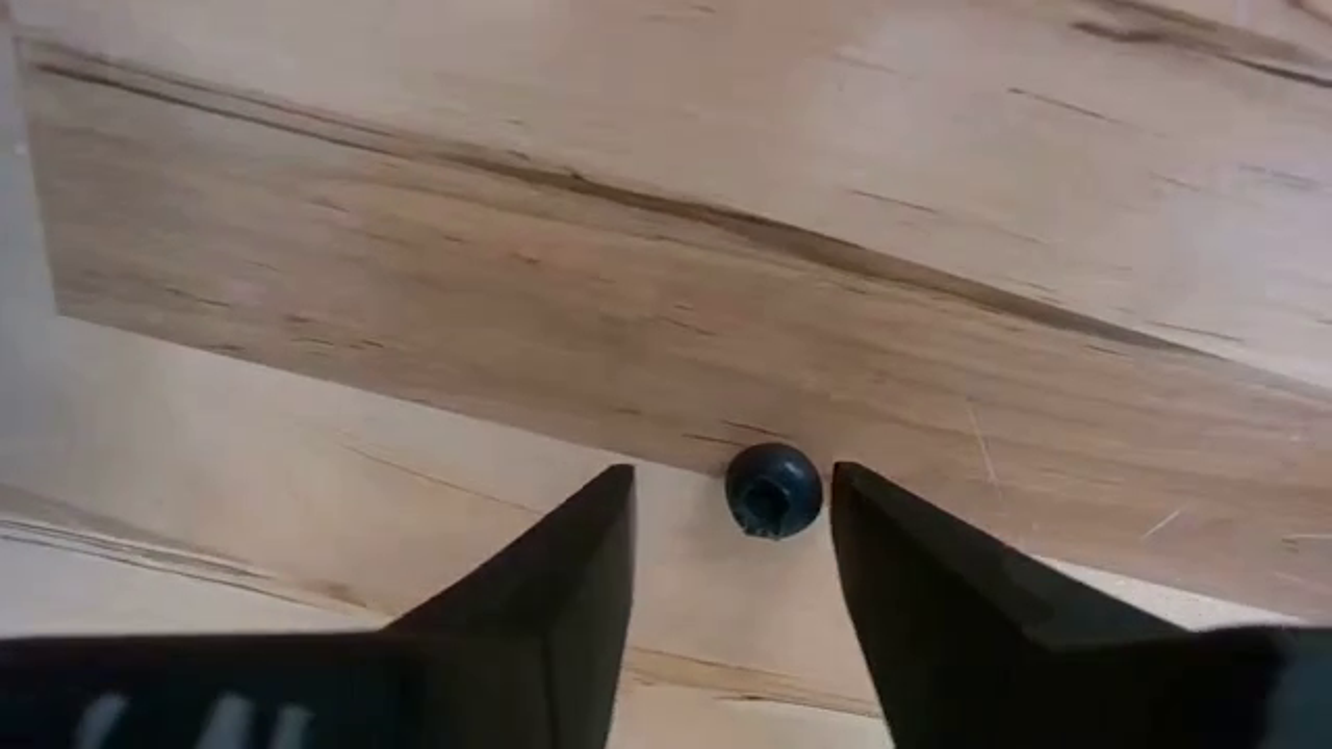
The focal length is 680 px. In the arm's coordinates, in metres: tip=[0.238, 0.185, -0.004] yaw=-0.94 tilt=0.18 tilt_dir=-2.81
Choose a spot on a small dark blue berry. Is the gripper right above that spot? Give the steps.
Small dark blue berry: pixel (771, 489)
Where the gripper would land: (743, 489)
Error right in the picture ≈ 0.005 m
Error up in the picture ≈ 0.001 m
Picture right, in the arm's axes = (cos(yaw), sin(yaw)) = (cos(-0.94), sin(-0.94)) = (0.590, -0.808)
Picture up, in the arm's axes = (-sin(yaw), cos(yaw)) = (0.808, 0.590)
Move = error right * picture right + error up * picture up = 0.005 * (0.590, -0.808) + 0.001 * (0.808, 0.590) = (0.004, -0.003) m
Target = tip + move = (0.238, 0.185) + (0.004, -0.003) = (0.242, 0.182) m
Length of the move = sqrt(0.004^2 + (-0.003)^2) = 0.005 m
Lined up (within 0.02 m)? 0.005 < 0.02, so yes
